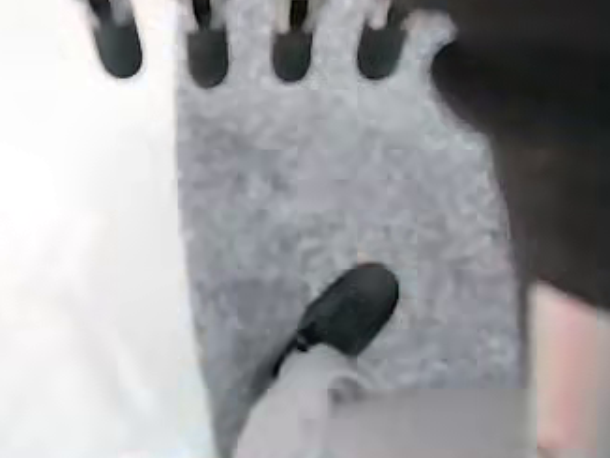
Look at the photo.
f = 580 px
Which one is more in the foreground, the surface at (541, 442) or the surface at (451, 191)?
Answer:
surface at (541, 442)
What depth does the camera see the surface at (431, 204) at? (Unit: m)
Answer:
0.635
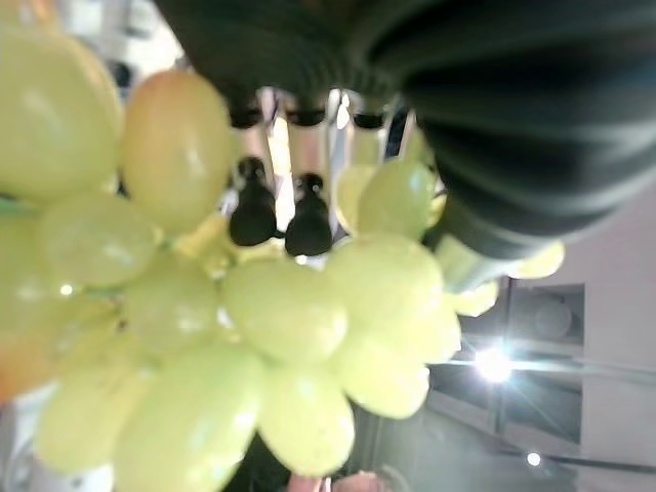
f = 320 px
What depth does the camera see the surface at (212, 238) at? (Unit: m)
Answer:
0.099
